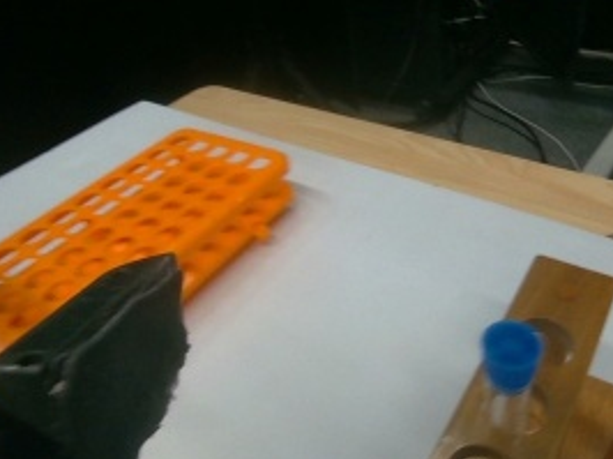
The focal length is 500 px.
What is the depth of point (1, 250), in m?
0.33
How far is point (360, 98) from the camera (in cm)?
163.9
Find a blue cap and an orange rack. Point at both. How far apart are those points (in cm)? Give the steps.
Blue cap: pixel (512, 340), depth: about 14.1 cm
Orange rack: pixel (197, 194), depth: about 35.2 cm
Gap across the image: about 16.8 cm
Depth gap = 35.2 - 14.1 = 21.1 cm
Total distance = sqrt(gap across the image^2 + depth gap^2) = sqrt(16.8^2 + 21.1^2) = 27.0 cm
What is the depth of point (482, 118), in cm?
172.6
